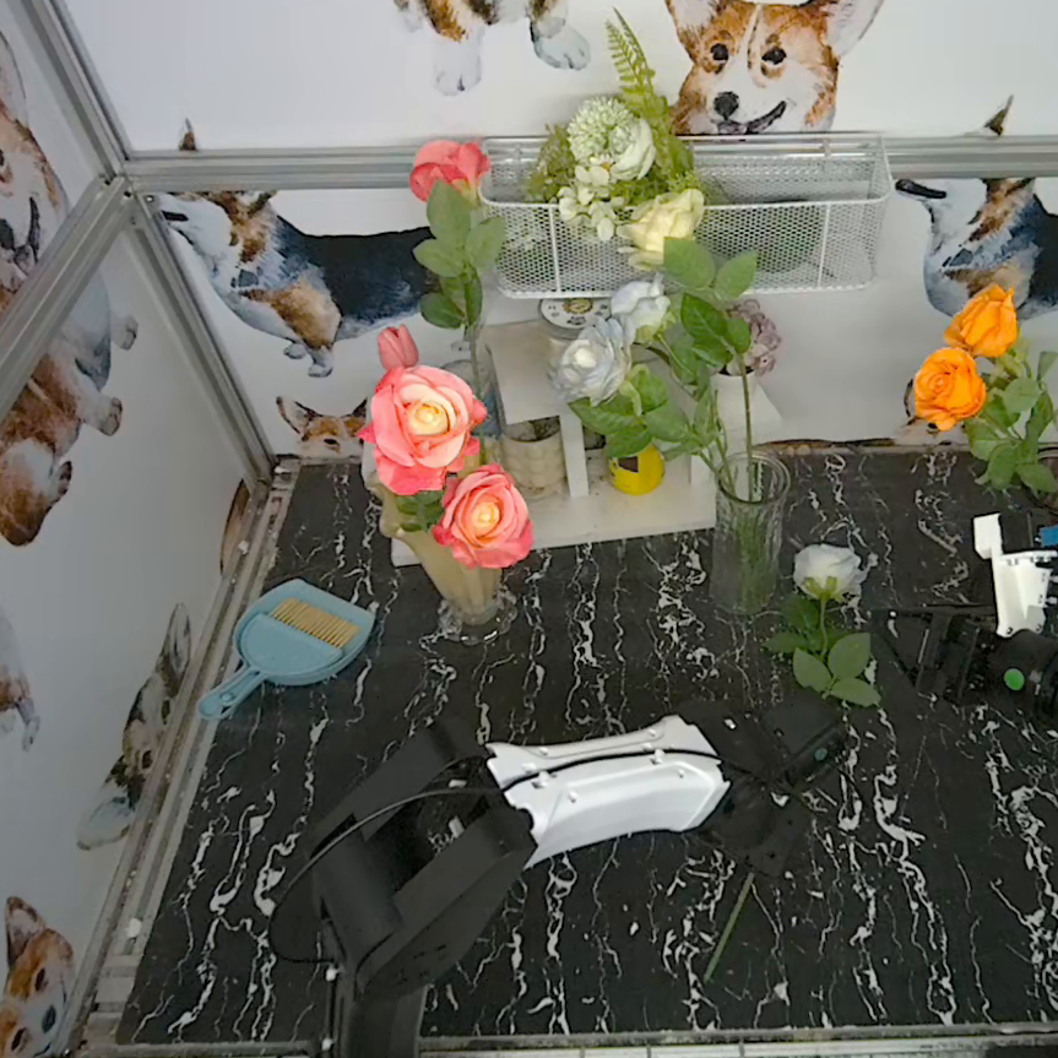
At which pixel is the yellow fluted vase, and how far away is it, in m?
(475, 609), 1.040 m
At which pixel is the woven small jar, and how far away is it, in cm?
(533, 450), 113.6 cm
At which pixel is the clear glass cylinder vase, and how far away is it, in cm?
(749, 495), 99.9 cm
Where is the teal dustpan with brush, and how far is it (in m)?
(294, 633), 1.046 m
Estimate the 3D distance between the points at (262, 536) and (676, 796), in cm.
82.7
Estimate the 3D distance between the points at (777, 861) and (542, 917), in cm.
23.9
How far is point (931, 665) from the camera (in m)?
0.669
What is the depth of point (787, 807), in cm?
79.6
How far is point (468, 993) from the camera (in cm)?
81.4
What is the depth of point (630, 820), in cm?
56.7
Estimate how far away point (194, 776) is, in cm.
96.7
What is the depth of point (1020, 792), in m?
0.936
